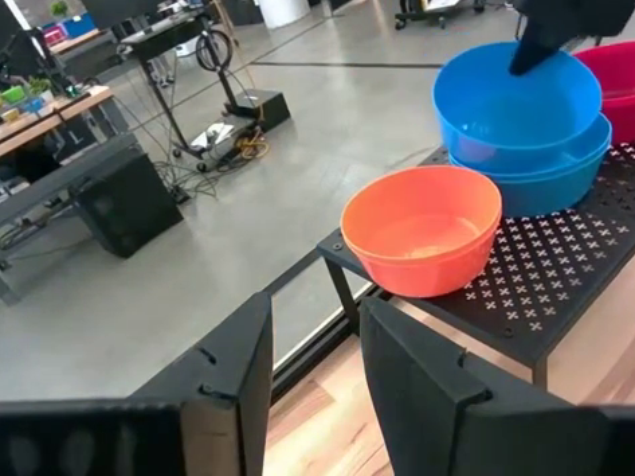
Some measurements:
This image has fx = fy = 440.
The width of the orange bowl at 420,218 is 11 cm.
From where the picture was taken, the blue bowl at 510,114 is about 39 cm away.
